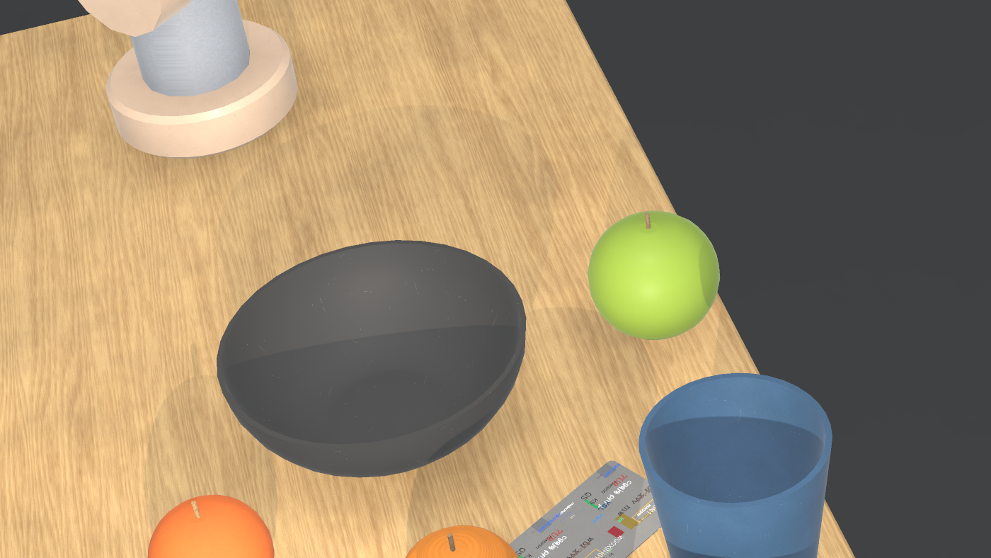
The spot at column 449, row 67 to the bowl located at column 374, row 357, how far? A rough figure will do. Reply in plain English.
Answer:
Roughly 0.3 metres in a straight line.
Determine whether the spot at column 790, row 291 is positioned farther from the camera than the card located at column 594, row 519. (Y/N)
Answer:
Y
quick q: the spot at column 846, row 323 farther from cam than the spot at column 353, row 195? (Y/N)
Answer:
Y
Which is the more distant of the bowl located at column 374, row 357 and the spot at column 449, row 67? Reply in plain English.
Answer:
The spot at column 449, row 67 sits farther back.
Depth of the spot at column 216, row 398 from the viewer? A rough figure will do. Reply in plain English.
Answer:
Close to 1.2 metres.
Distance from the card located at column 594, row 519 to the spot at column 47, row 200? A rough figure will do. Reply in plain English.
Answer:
It comes to 0.5 metres.
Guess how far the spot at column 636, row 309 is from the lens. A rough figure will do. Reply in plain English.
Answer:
Somewhere near 1.1 metres.
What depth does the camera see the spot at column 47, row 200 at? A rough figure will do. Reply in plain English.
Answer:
Roughly 1.3 metres.
